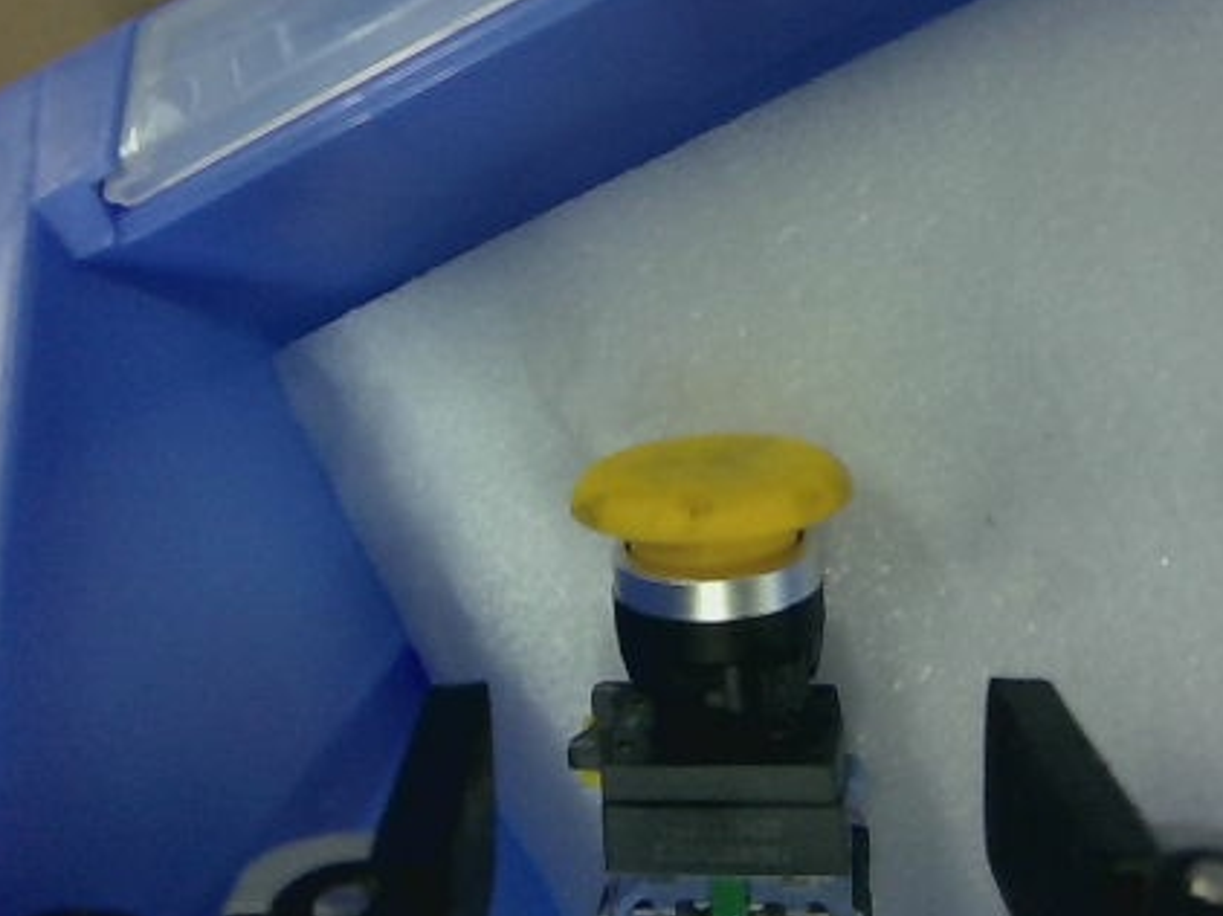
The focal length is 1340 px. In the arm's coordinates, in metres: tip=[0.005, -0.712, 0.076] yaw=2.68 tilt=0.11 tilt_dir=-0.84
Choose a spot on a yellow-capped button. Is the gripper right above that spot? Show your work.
Yellow-capped button: pixel (708, 560)
Spot straight below the gripper: (735, 687)
Error right in the image ≈ -0.004 m
Error up in the image ≈ 0.016 m
Image right, in the arm's axes = (cos(yaw), sin(yaw)) = (cos(2.68), sin(2.68)) = (-0.895, 0.445)
Image up, in the arm's axes = (-sin(yaw), cos(yaw)) = (-0.445, -0.895)
Move = error right × image right + error up × image up = -0.004 × (-0.895, 0.445) + 0.016 × (-0.445, -0.895) = (-0.004, -0.016) m
New position = tip + move = (0.005, -0.712) + (-0.004, -0.016) = (0.001, -0.728) m
Length of the move = √((-0.004)² + (-0.016)²) = 0.016 m
Lined up (within 0.02 m)? 0.016 < 0.02, so yes
